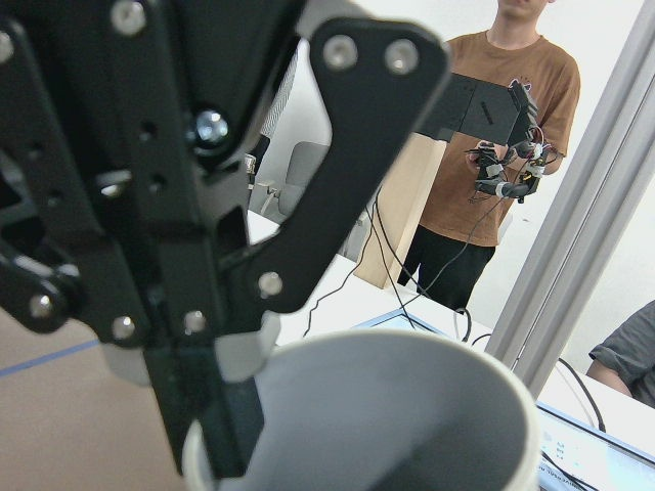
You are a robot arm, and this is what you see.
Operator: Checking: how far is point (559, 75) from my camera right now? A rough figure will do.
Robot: 141 cm
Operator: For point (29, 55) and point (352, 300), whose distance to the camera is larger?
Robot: point (352, 300)
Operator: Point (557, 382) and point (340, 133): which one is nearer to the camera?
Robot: point (340, 133)
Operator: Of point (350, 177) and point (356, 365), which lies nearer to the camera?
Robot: point (350, 177)
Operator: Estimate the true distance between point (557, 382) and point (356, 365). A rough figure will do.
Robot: 101 cm
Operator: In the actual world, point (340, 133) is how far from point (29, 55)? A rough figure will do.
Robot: 7 cm
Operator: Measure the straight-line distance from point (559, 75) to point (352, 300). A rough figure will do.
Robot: 95 cm
